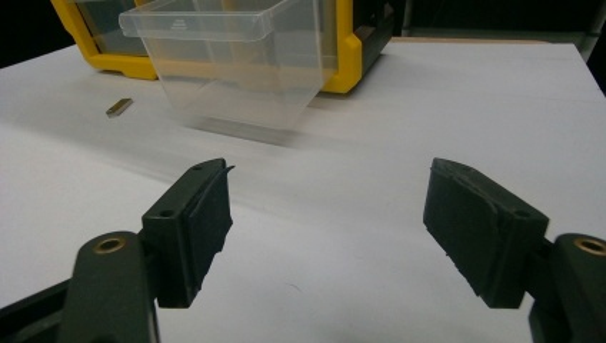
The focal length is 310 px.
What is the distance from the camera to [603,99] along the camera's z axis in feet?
0.866

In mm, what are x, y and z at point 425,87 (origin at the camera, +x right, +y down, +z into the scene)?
(123, -83, 310)

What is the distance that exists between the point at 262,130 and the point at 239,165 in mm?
51

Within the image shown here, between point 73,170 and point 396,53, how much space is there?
369mm

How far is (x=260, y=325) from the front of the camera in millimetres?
136

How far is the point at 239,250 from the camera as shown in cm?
16.9

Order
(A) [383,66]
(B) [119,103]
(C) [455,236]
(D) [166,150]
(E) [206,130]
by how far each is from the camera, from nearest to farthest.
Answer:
(C) [455,236]
(D) [166,150]
(E) [206,130]
(B) [119,103]
(A) [383,66]

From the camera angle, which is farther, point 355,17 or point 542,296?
point 355,17

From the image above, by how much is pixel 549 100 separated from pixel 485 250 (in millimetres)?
272

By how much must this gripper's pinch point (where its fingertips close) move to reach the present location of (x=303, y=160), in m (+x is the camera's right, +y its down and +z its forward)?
(-0.008, -0.014, 0.118)

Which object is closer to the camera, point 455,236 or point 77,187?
point 455,236

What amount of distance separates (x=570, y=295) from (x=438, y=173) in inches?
1.77

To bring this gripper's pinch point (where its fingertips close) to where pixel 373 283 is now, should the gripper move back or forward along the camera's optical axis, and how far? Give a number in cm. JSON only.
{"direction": "forward", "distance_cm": 3.5}

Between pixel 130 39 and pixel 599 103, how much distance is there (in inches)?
19.57

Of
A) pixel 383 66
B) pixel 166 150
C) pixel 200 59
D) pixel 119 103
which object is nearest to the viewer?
pixel 200 59

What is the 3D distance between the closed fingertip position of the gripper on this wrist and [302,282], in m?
0.062

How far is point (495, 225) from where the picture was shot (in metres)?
0.072

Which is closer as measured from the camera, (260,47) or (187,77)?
(260,47)

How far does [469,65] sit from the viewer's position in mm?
347

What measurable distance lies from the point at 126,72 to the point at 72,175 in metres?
0.220

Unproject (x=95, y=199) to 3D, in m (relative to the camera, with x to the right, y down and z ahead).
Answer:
(-0.144, 0.020, 0.214)

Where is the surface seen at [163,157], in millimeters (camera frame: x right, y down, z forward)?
(-112, -11, 250)

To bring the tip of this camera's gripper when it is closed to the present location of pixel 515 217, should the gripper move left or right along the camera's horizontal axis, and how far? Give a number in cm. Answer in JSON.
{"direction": "right", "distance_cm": 3.8}

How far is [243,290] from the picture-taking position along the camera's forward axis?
0.150 metres

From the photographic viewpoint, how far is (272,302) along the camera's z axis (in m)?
0.144

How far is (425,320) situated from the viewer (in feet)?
0.432

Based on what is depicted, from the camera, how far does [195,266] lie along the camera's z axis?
74mm
